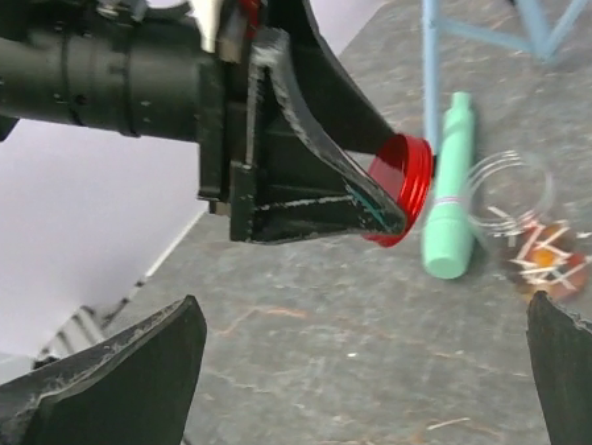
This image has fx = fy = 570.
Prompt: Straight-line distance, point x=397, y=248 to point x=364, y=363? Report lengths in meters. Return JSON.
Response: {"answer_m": 0.123}

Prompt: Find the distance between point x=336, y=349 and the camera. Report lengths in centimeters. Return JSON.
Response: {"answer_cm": 52.8}

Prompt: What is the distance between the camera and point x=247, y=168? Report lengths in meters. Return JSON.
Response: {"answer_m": 0.246}

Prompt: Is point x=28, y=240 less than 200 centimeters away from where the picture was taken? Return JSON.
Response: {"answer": true}

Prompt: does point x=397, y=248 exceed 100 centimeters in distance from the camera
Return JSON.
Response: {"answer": false}

